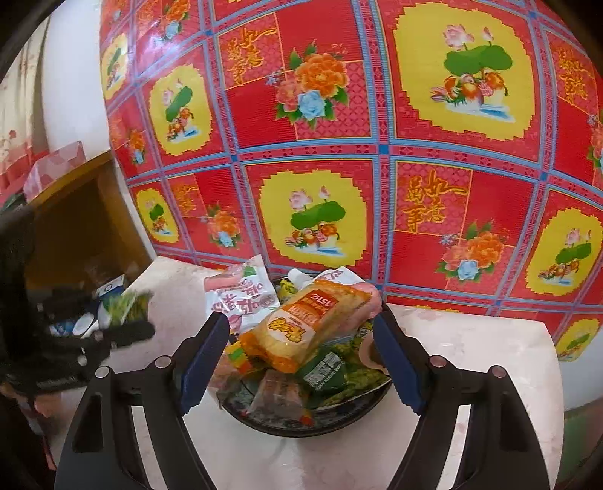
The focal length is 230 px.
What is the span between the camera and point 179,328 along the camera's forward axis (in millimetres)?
237

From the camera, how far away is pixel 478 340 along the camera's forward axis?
0.531 feet

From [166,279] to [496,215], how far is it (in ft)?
1.396

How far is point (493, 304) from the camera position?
18.8cm

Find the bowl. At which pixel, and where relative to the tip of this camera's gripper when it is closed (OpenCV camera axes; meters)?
(301,426), offset (-0.001, 0.084, -0.001)

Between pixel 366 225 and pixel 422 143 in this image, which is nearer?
pixel 422 143

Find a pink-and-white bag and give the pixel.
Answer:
(241, 297)

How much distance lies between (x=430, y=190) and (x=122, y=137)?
1.447 ft

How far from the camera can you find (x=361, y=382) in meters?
0.134

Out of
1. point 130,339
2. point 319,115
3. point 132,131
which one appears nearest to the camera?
point 130,339

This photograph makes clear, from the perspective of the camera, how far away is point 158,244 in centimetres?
39.7

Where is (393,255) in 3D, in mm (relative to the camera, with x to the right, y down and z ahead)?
(89, 3, 214)

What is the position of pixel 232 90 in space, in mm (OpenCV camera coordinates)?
(-65, -152, 171)

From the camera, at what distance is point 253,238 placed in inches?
10.98

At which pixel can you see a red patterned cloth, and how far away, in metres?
(339, 150), 0.176 metres

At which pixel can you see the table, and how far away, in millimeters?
(471, 339), 166 millimeters

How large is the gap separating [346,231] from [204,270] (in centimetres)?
22.2

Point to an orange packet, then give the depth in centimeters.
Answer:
[309, 324], 15.0 centimeters

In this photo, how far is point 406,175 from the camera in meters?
0.164

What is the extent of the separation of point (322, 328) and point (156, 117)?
1.023 feet

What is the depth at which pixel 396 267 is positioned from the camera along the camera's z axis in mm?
220

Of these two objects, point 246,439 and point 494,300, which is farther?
point 494,300
